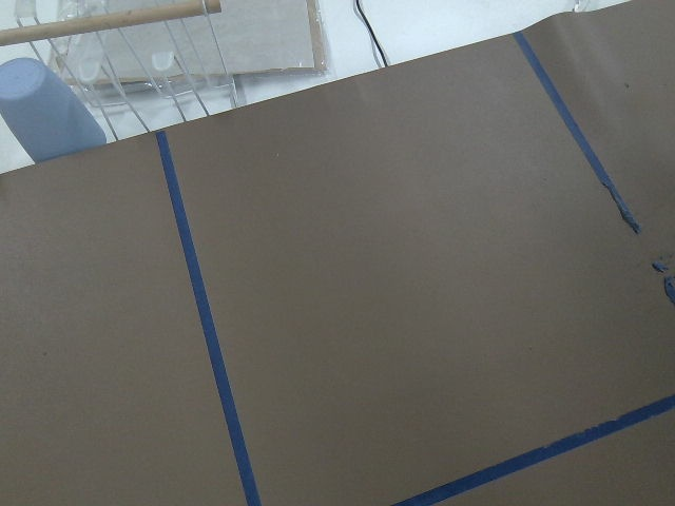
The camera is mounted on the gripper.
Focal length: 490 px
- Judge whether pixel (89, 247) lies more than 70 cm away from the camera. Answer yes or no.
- no
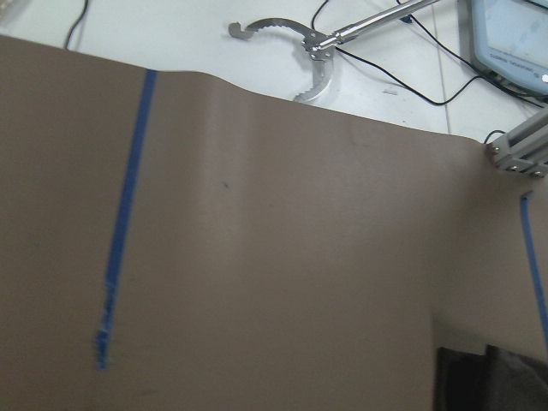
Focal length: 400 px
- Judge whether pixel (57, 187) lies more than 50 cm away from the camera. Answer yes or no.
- no
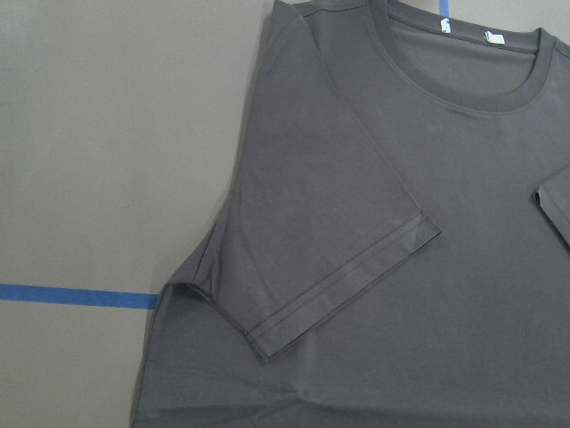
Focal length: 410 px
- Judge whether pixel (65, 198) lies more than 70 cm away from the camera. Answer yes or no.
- no
